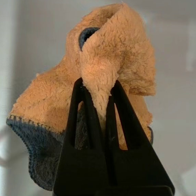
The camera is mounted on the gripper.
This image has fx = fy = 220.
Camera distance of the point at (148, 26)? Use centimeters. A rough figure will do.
32 centimeters
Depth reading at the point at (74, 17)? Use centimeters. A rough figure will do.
31 centimeters
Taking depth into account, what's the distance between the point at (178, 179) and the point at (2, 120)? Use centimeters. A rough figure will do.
25 centimeters
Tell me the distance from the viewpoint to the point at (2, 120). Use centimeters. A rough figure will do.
28 centimeters
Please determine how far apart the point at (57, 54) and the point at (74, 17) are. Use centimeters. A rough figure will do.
6 centimeters
